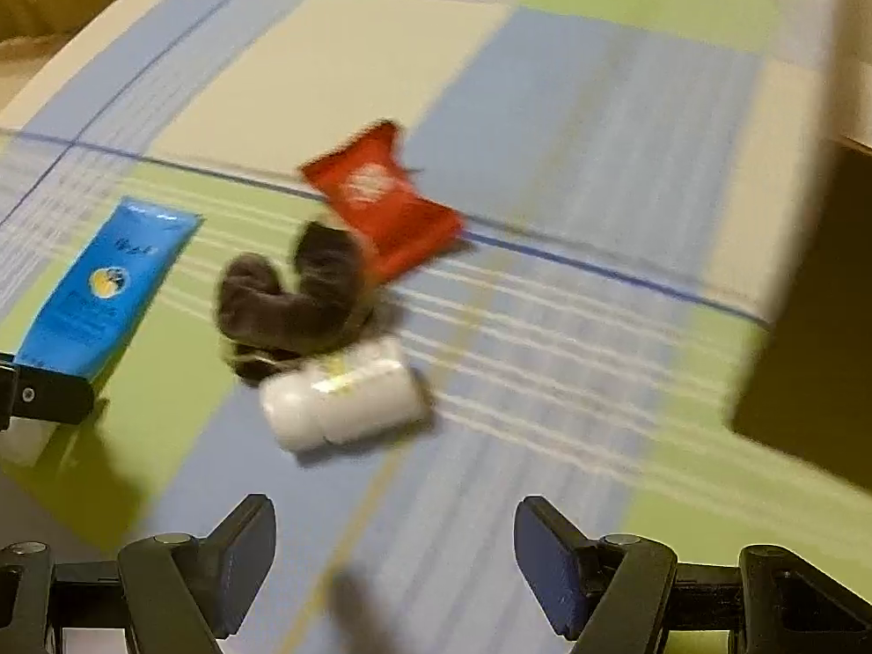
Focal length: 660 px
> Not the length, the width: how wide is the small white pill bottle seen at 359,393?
3 centimetres
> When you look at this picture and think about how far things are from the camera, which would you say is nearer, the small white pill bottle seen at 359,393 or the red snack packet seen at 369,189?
The small white pill bottle
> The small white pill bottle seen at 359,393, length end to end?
5 centimetres
